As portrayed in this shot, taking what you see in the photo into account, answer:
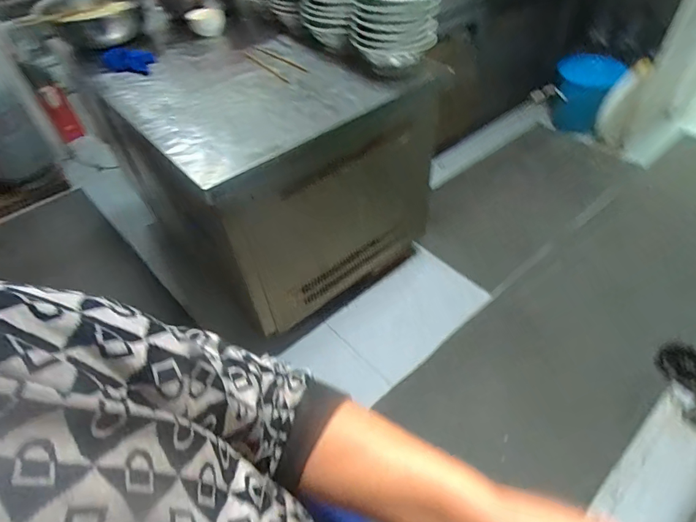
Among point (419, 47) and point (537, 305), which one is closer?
point (419, 47)

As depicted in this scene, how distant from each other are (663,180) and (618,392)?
956 mm

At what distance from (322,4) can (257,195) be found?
537mm

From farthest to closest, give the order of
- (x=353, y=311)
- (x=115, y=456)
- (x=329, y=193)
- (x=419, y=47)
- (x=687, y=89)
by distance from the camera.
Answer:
1. (x=687, y=89)
2. (x=353, y=311)
3. (x=329, y=193)
4. (x=419, y=47)
5. (x=115, y=456)

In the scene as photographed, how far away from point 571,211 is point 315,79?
129.1 cm

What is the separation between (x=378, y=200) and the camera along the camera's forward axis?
1.374 m

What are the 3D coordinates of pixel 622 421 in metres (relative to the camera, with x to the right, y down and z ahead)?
(0.820, 0.480, 1.272)

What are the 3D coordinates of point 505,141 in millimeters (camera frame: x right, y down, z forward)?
(849, -645, 2295)

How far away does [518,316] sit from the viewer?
1.603 metres

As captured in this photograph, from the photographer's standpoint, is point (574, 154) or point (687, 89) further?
point (687, 89)

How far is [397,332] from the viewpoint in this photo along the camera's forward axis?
5.360ft

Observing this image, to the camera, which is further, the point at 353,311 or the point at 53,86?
the point at 53,86

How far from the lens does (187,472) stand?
0.651 feet

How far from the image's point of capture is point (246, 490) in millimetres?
229

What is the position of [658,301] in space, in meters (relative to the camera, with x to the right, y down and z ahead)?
(1.120, 0.145, 1.537)

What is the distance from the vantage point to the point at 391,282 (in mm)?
1646

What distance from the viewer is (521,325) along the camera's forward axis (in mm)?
1579

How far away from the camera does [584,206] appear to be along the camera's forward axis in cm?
186.2

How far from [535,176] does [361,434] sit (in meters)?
1.842

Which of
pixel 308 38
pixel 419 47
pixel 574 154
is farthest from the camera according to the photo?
pixel 574 154

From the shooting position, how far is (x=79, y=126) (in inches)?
95.75

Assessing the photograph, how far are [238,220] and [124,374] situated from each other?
102.0 cm

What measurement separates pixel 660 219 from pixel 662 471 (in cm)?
93.7
